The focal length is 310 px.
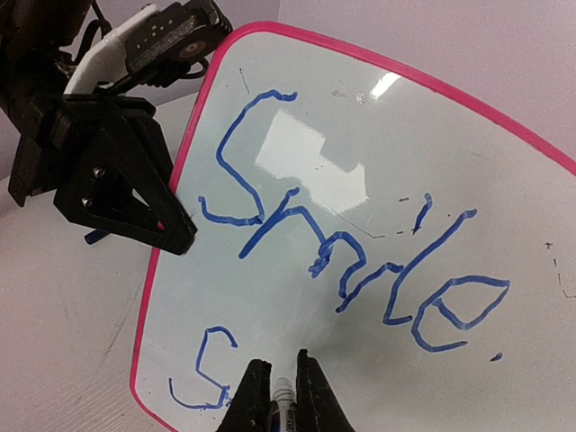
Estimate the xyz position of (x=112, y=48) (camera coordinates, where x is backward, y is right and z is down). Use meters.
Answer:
(-0.133, -0.091, -0.091)

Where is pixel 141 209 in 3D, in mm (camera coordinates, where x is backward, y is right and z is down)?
(-184, -89, -5)

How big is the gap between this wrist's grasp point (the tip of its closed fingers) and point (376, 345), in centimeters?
7.3

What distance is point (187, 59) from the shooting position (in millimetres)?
151

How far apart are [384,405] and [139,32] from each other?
0.800 feet

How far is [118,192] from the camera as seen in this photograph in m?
0.178

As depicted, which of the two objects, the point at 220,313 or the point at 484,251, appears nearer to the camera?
the point at 484,251

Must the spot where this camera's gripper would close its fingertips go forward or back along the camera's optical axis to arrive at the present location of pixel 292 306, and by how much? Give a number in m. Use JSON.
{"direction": "forward", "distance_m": 0.065}

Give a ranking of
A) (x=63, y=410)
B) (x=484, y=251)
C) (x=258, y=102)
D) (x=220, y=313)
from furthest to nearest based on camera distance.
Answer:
(x=63, y=410), (x=220, y=313), (x=258, y=102), (x=484, y=251)

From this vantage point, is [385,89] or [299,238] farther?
[299,238]

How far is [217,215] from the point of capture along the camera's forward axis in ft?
0.537

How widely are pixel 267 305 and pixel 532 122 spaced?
44.7 centimetres

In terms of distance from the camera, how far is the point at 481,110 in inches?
4.41

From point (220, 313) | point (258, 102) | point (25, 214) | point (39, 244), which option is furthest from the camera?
point (25, 214)

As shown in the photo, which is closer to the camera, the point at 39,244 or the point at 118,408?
the point at 118,408

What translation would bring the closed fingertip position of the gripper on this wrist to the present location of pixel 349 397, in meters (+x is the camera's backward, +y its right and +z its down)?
(-0.064, 0.038, 0.054)

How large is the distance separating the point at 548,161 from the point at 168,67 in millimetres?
196

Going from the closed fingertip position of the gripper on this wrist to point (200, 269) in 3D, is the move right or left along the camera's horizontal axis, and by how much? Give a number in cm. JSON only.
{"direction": "left", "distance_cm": 4.9}

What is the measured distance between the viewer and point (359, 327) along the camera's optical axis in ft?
0.489

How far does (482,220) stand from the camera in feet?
0.396

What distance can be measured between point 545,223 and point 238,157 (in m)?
0.156

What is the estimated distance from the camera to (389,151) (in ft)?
0.427

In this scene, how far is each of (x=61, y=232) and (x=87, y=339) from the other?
16.2 centimetres

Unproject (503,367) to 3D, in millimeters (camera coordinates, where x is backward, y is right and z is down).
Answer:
(-125, 121, 82)

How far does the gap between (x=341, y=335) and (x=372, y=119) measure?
10.9 cm

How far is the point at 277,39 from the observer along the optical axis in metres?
0.137

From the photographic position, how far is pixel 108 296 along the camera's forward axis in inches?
12.05
